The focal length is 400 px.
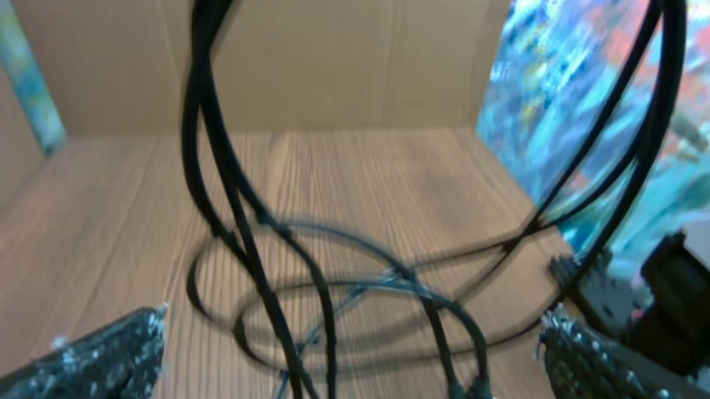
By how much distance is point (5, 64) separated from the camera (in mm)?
591

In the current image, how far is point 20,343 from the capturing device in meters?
0.411

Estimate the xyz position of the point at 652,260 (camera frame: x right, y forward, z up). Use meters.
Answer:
(0.264, 0.344, -0.054)

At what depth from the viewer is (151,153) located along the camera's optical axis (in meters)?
0.705

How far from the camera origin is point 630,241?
1.195 meters

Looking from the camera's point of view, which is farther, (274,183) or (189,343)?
(274,183)

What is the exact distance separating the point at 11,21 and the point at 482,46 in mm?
785

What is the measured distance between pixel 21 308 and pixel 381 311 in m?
0.406

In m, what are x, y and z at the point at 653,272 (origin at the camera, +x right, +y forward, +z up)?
(0.263, 0.342, -0.064)

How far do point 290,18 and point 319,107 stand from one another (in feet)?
0.562

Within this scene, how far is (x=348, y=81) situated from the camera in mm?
750

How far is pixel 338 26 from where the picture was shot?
0.683 m

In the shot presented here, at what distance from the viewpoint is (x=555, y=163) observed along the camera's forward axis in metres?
0.999

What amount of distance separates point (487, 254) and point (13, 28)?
0.796 m

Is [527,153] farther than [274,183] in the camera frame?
Yes

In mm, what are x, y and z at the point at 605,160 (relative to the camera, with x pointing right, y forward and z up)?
(647, 1003, 101)

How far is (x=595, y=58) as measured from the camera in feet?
2.719

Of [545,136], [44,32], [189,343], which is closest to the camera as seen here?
[189,343]

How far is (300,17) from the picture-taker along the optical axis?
2.185ft

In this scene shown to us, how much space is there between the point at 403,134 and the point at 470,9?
260mm

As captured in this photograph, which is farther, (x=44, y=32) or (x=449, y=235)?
(x=44, y=32)

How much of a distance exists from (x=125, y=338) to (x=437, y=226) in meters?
0.539

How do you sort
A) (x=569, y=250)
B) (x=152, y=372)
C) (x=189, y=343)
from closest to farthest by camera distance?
(x=152, y=372), (x=189, y=343), (x=569, y=250)
